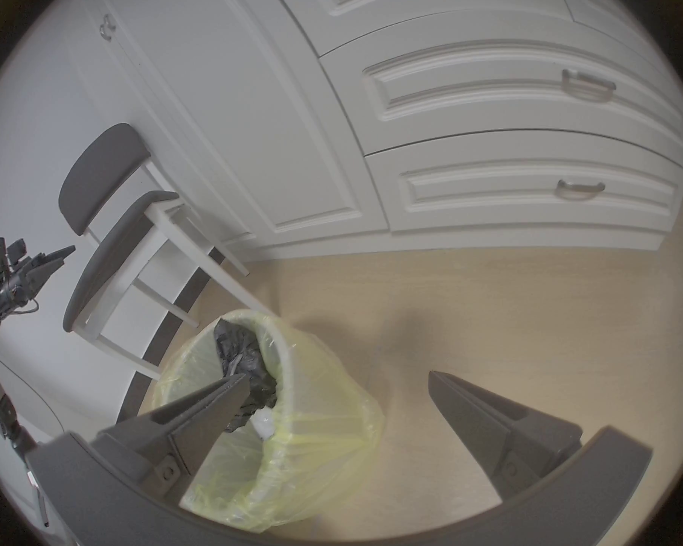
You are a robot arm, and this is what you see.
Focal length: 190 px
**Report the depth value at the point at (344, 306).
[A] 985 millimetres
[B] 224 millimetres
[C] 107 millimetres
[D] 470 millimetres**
D

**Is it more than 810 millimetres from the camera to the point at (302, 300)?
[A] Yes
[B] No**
B

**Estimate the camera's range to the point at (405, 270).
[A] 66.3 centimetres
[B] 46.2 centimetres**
B

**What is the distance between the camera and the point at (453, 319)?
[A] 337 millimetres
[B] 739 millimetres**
A

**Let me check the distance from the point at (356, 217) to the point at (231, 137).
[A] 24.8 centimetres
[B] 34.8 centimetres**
B

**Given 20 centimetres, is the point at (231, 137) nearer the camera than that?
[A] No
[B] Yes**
A

